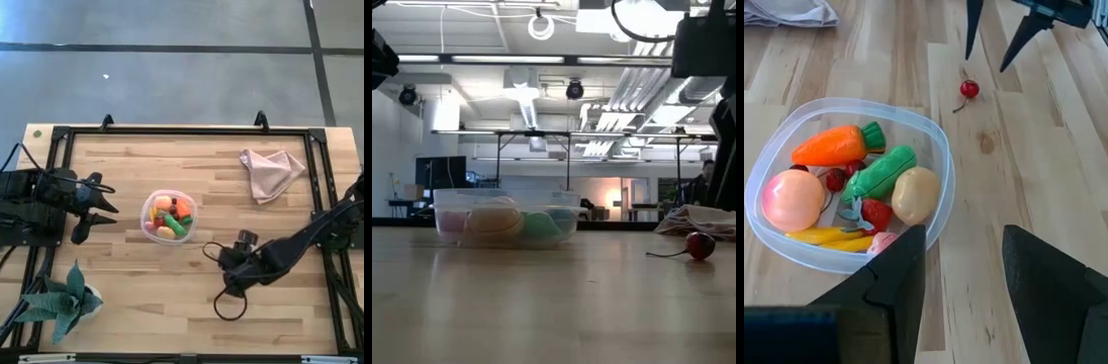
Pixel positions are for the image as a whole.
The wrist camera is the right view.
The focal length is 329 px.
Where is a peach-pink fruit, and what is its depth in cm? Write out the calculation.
Position in the image: (792, 198)
Edge pixels: (777, 229), (806, 172)
Size in pixels = √((806 − 777)² + (229 − 172)²) = 64 px
Physical size ≈ 5.5 cm
Distance = focal length × physical size / size in pixels = 329 × 5.5 / 64 = 28.3 cm
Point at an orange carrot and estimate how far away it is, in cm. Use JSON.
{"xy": [830, 144], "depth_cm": 31.8}
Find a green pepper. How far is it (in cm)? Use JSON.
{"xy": [879, 173], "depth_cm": 31.6}
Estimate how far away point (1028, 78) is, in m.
0.492
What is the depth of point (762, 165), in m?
0.339
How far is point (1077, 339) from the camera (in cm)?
6.2
